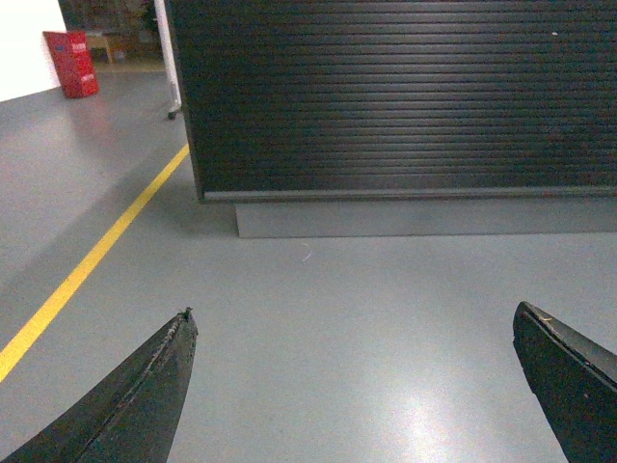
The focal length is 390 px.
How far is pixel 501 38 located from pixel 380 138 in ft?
1.214

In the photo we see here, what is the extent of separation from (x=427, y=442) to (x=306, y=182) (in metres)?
0.709

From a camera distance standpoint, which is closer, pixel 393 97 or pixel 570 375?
pixel 570 375

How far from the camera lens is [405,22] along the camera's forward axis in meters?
0.902

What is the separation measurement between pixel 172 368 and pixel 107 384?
1.4 cm

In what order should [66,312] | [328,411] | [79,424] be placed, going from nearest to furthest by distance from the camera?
1. [79,424]
2. [328,411]
3. [66,312]

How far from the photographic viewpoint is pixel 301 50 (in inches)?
37.46

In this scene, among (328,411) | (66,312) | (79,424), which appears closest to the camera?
(79,424)

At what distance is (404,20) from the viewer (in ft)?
2.948

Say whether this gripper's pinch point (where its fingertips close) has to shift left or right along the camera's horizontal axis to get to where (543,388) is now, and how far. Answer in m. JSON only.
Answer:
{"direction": "right", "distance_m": 0.042}

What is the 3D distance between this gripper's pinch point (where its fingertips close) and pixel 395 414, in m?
0.697

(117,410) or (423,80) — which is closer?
(117,410)

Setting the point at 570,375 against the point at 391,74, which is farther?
the point at 391,74

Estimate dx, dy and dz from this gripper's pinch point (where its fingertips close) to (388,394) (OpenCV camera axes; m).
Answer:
(0.126, 0.273, 0.646)

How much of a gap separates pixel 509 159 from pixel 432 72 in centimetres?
34.2

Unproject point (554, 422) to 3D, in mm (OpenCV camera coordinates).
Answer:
(52, 40, 85)

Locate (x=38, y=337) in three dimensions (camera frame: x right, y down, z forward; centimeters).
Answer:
(-62.2, 21.6, 86.1)

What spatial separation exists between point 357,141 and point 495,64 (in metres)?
0.377

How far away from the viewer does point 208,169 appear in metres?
1.043

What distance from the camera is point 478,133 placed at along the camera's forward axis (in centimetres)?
104.9

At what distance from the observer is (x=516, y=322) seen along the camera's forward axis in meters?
0.098

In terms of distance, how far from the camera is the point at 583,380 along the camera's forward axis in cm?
7.6

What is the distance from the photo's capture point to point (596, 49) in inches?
37.37

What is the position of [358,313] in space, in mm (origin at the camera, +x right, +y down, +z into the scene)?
(94, 170, 910)

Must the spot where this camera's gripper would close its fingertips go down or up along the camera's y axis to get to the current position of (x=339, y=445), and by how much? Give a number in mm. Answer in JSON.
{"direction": "down", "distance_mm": 329}

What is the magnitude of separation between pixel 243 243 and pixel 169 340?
108.6cm

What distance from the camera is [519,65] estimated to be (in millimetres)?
942
